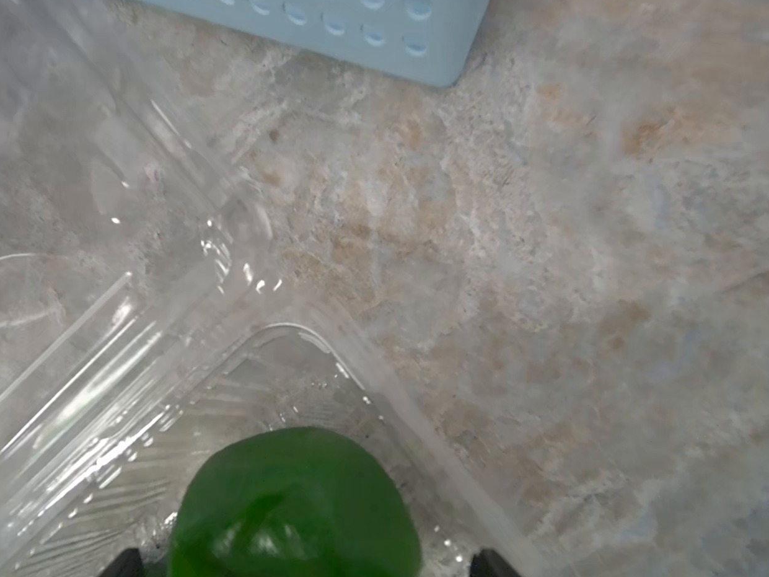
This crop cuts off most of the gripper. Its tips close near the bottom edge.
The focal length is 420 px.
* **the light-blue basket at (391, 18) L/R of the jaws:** right
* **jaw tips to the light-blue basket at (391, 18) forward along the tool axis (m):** 0.099
